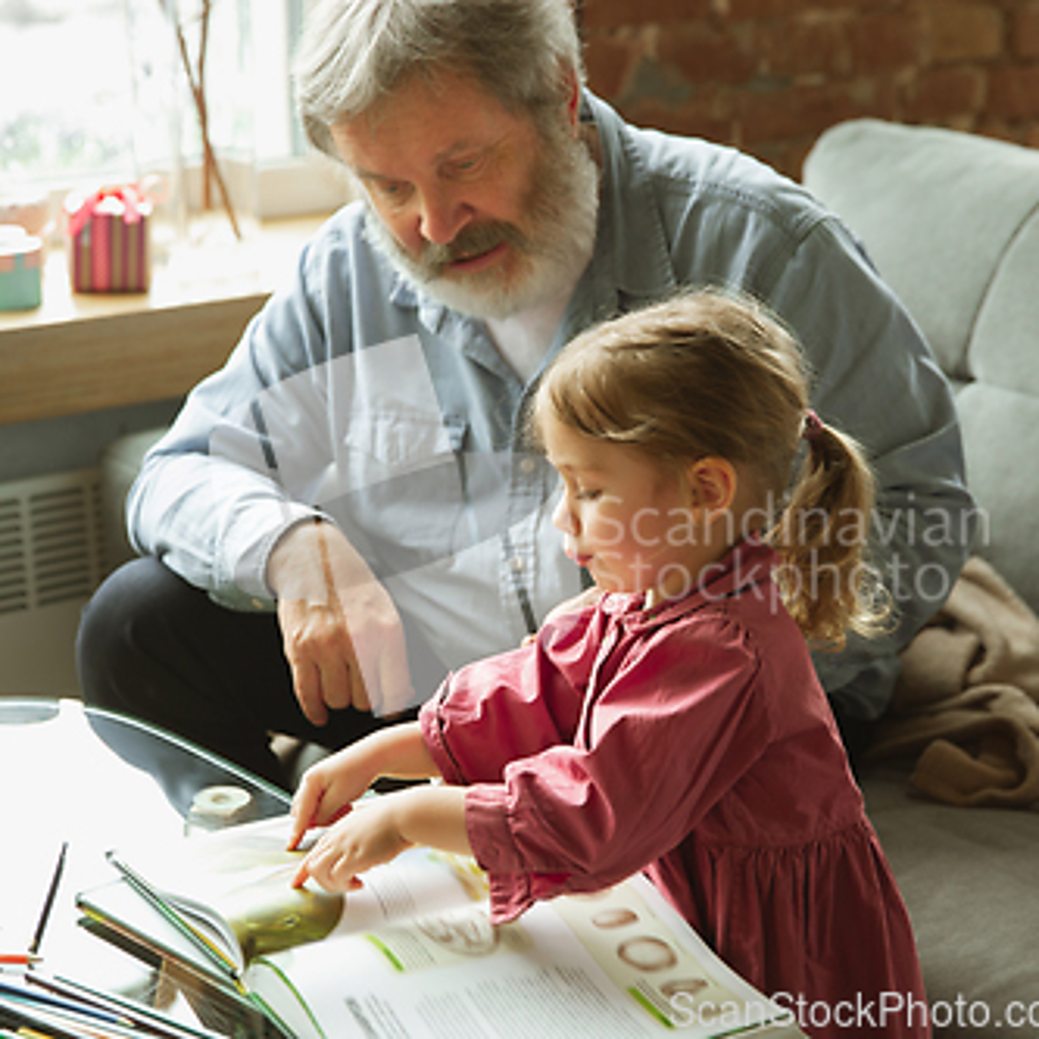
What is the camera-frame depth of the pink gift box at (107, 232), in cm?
193.7
